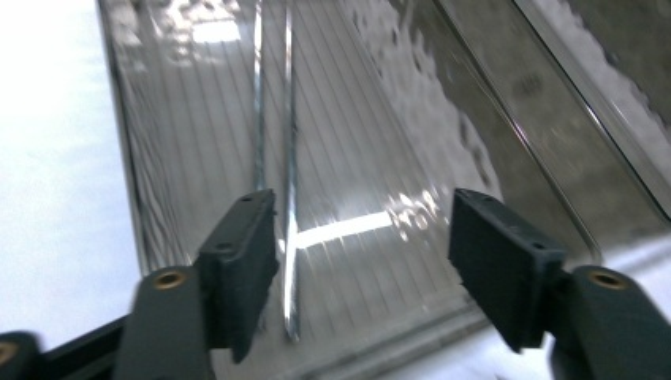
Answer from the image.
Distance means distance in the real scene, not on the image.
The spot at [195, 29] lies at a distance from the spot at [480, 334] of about 25.8 centimetres.
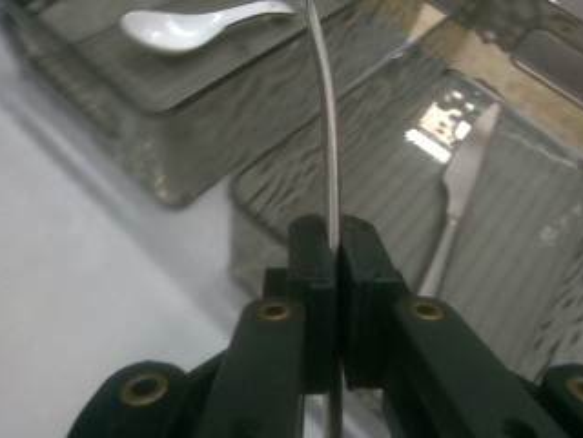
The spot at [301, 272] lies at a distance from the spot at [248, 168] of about 8.3 centimetres.
